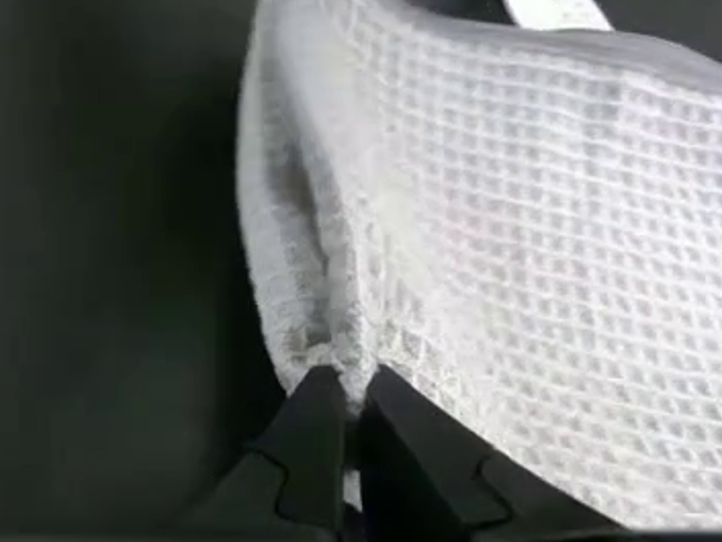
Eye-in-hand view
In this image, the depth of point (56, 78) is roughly 19 centimeters.
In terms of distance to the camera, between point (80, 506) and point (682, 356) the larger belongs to point (682, 356).
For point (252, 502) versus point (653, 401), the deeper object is point (653, 401).
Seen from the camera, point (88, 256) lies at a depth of 17 centimeters.
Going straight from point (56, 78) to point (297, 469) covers 17 centimeters.
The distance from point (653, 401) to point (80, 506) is 16 centimeters.
